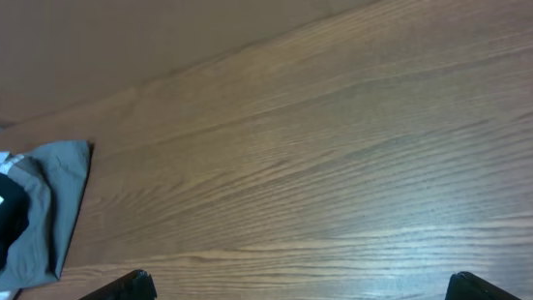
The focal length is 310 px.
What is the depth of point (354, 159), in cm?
42.4
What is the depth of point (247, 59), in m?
0.574
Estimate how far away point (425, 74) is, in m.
0.433
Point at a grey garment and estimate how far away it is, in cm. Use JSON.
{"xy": [49, 172], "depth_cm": 60.1}
